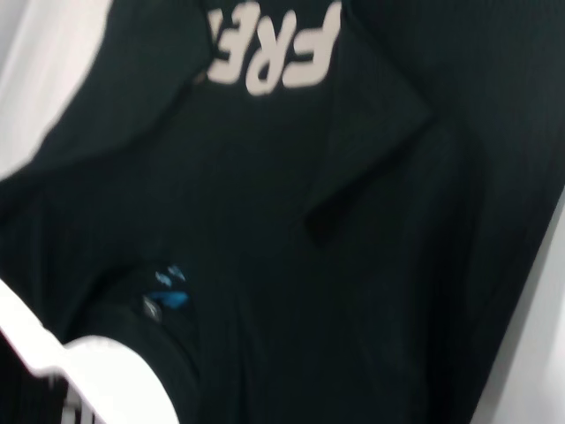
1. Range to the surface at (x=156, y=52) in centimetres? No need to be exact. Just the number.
44
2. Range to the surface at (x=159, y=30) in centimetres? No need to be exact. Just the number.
44
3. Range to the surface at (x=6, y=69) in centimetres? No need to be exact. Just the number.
73
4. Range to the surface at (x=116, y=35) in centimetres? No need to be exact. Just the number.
49
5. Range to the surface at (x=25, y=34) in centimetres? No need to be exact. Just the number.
72
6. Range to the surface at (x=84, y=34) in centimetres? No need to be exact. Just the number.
57
